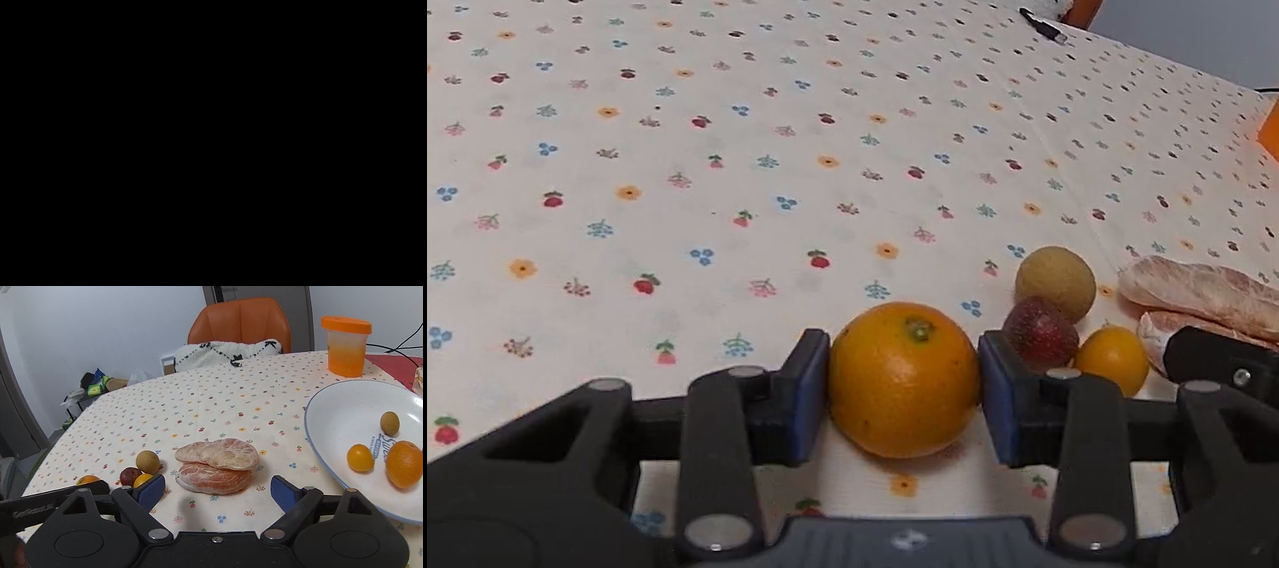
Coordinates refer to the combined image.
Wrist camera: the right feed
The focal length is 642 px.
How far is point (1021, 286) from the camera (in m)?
0.20
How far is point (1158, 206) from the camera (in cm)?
30.5
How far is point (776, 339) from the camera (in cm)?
16.9
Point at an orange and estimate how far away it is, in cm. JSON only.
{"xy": [904, 378], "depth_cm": 13.2}
